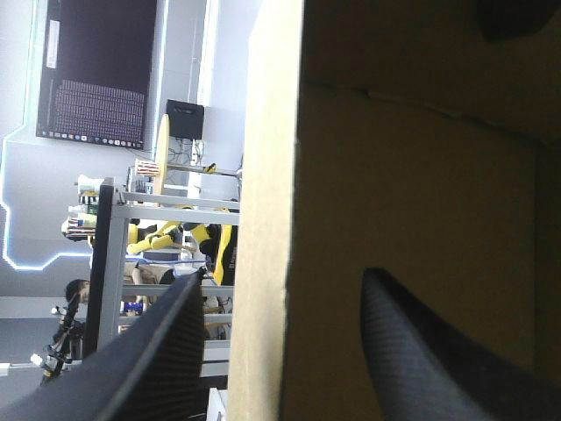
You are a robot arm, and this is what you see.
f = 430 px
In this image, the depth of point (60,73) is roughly 557 cm.
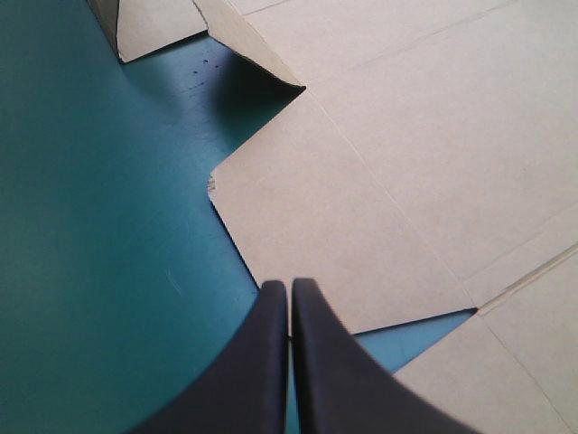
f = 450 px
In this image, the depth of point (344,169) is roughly 29 cm.
